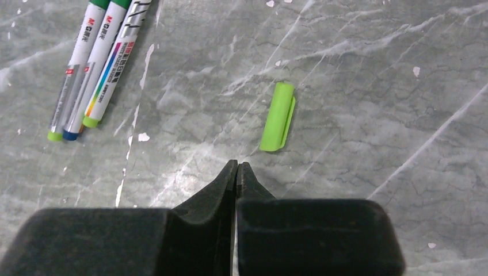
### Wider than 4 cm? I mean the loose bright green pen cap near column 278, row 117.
nope

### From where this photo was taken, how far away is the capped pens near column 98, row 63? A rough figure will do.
about 16 cm

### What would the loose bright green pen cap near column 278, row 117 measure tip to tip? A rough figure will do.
about 4 cm

